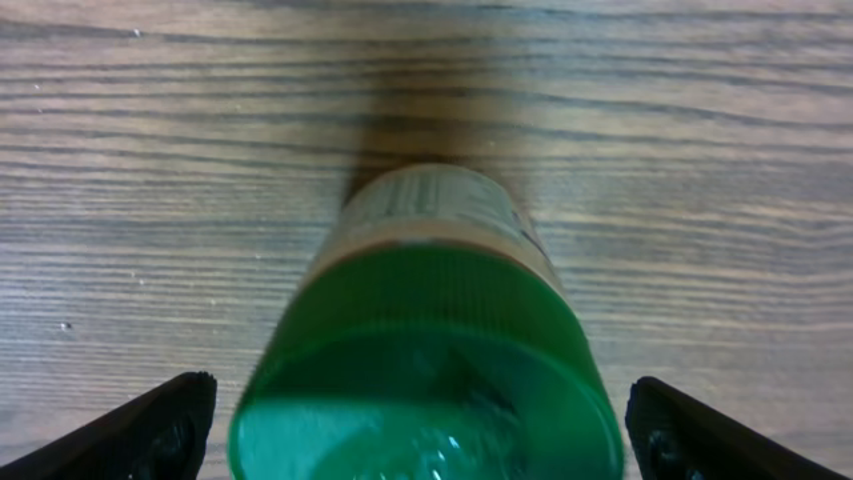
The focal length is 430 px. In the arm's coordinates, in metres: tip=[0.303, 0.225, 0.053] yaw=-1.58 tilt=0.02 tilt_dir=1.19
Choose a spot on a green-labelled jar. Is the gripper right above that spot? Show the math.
Green-labelled jar: at (424, 382)
Going straight down, the gripper lands at: (427, 267)
Gap right in the picture: about 0.001 m
Gap up in the picture: about 0.025 m (measured in the arm's xy plane; from this camera angle, the point appears below the landing spot)
Picture right, in the arm's axes = (cos(yaw), sin(yaw)) = (cos(-1.58), sin(-1.58)) = (-0.009, -1.000)
Picture up, in the arm's axes = (-sin(yaw), cos(yaw)) = (1.000, -0.009)
Move = gap right * picture right + gap up * picture up = 0.001 * (-0.009, -1.000) + 0.025 * (1.000, -0.009) = (0.025, -0.001) m
Goal = tip + move = (0.303, 0.225) + (0.025, -0.001) = (0.328, 0.224) m
Length of the move = sqrt(0.025^2 + (-0.001)^2) = 0.025 m
Lined up (within 0.02 m)? 0.025 >= 0.02, so no
